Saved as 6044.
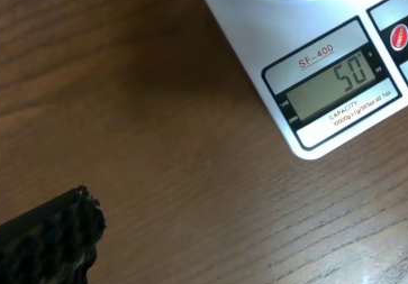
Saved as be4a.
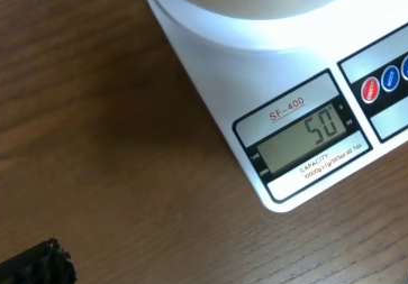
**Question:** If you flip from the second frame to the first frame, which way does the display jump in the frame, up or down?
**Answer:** up

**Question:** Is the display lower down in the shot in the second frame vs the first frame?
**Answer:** yes

